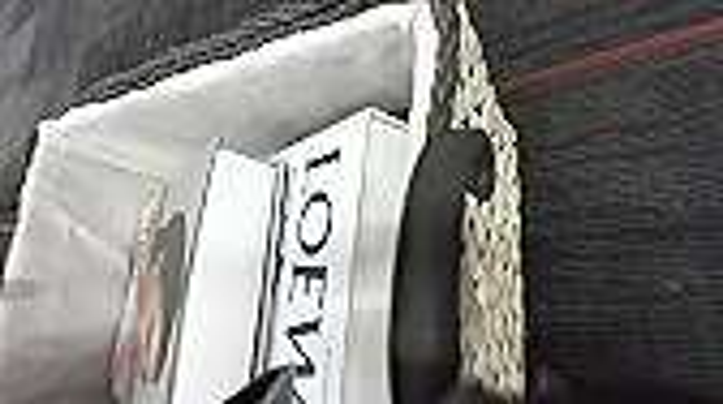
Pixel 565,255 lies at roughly 25.0 cm from the camera.
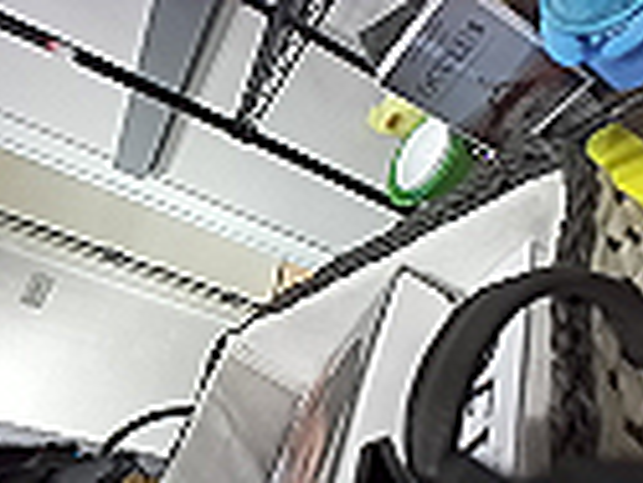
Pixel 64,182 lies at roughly 272.1 cm from the camera.
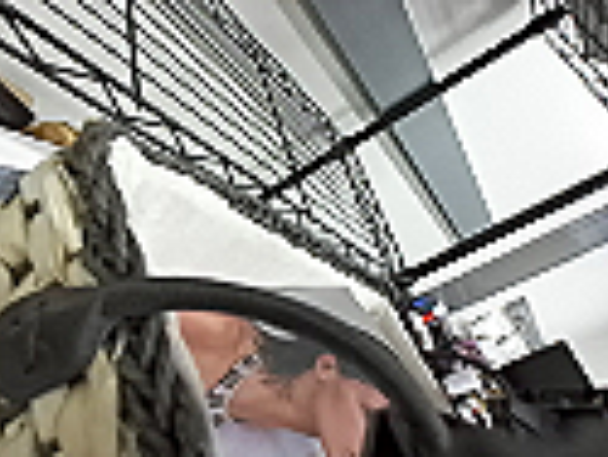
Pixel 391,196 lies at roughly 125.2 cm from the camera.
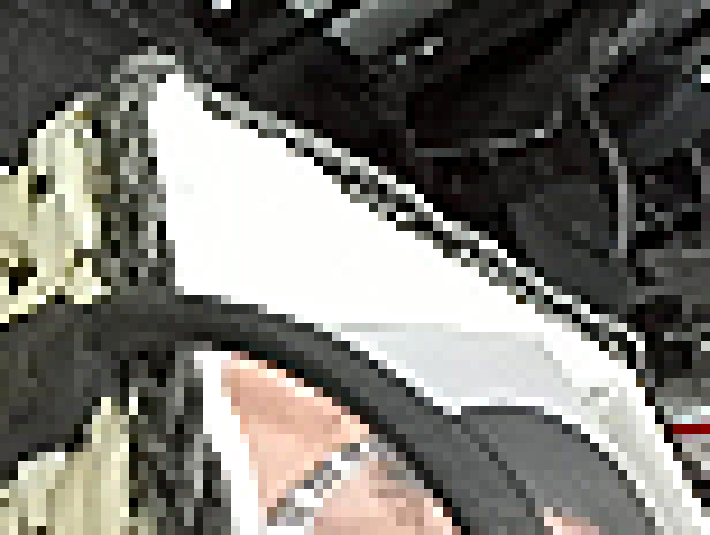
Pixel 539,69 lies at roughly 133.3 cm from the camera.
